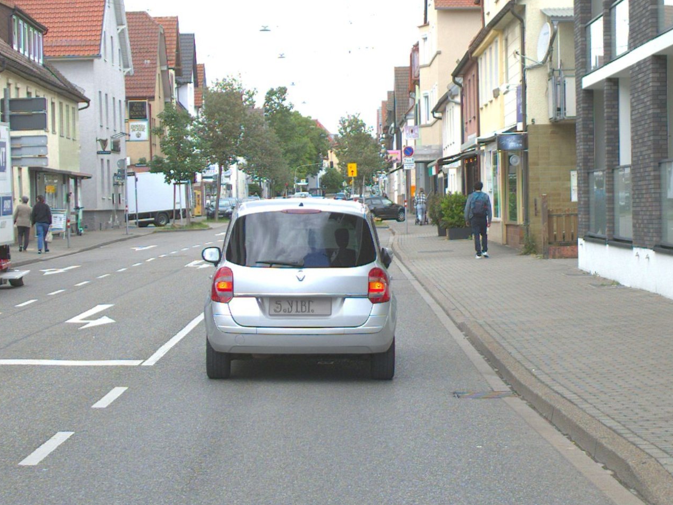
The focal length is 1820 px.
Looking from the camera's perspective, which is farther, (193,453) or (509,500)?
(193,453)

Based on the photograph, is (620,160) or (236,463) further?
(620,160)

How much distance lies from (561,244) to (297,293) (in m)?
25.3

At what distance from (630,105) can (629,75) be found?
0.64m

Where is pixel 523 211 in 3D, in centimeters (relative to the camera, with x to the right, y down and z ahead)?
(493, -108, 4808)

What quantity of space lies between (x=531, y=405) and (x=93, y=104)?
65.6m

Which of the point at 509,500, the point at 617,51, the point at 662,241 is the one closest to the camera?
the point at 509,500

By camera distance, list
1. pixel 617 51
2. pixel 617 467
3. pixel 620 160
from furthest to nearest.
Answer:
1. pixel 620 160
2. pixel 617 51
3. pixel 617 467

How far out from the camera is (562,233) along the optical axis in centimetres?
3976

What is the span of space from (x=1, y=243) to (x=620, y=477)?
70.3 ft

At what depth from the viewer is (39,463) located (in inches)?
421

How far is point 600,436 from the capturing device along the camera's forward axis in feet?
36.2

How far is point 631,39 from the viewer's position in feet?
97.8

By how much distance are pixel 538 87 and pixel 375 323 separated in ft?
91.0

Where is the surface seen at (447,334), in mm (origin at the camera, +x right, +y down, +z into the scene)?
(1277, 930, 20969)

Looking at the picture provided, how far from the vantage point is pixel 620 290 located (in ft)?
88.7

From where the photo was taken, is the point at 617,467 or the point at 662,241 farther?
the point at 662,241

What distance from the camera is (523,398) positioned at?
48.2 ft

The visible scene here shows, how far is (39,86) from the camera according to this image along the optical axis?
63.9m

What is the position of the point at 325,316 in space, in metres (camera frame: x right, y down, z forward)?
(-0.09, 0.52, 15.02)

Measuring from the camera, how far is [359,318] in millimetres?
14989

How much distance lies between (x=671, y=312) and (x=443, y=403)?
8.46m

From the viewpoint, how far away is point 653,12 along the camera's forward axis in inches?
1037
